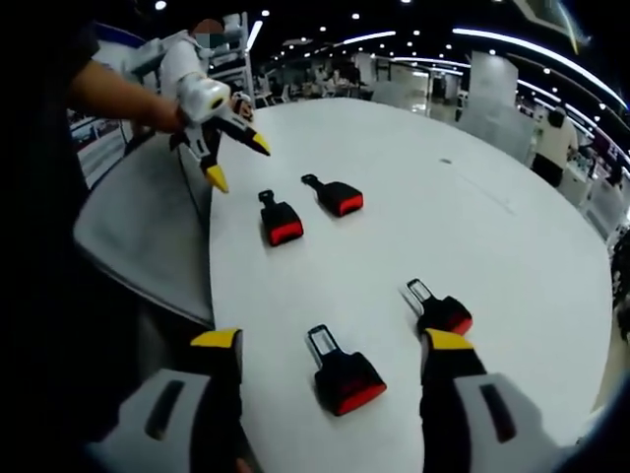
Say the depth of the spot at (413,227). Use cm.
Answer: 30.3cm
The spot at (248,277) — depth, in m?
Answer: 0.255m
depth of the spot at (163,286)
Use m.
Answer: 0.177m
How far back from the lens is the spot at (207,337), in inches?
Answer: 3.3in
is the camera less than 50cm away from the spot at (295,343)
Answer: Yes
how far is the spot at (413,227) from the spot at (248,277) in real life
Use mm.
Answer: 253mm
